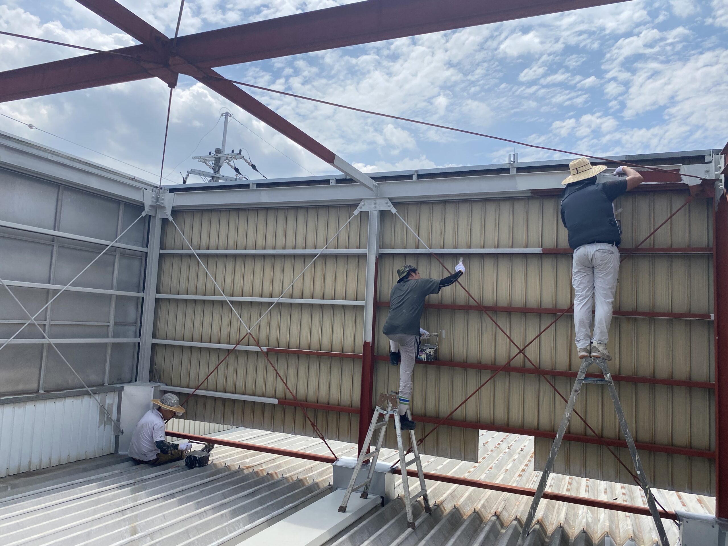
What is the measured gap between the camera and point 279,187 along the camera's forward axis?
28.2ft

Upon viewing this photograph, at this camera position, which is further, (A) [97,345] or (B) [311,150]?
(A) [97,345]

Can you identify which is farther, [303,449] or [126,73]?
[303,449]

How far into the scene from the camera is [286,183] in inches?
341

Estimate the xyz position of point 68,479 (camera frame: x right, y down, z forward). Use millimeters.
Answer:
(-4206, 2937, 7121)

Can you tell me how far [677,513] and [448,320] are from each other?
360 cm

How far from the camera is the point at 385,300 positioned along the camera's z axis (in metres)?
7.93

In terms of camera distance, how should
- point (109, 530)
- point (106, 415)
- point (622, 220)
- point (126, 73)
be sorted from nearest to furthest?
1. point (126, 73)
2. point (109, 530)
3. point (622, 220)
4. point (106, 415)

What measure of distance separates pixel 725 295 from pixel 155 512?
739 centimetres

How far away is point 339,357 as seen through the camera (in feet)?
26.7

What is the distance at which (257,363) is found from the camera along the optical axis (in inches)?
341

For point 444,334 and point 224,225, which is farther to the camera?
point 224,225

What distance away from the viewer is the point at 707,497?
8.60 m

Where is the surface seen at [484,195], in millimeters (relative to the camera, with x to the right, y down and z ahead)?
(1766, -1140, 7344)

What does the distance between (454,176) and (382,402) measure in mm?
3528

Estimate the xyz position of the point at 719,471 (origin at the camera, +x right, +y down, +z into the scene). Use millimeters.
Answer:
(4167, 2328, 5879)

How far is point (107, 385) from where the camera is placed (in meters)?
8.84

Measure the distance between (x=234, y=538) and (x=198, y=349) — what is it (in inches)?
164

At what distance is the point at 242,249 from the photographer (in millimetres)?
9016

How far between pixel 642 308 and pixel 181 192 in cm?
789

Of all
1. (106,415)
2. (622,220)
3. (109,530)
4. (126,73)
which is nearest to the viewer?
(126,73)

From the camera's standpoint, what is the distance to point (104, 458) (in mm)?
8312

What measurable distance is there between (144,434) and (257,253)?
3.47m
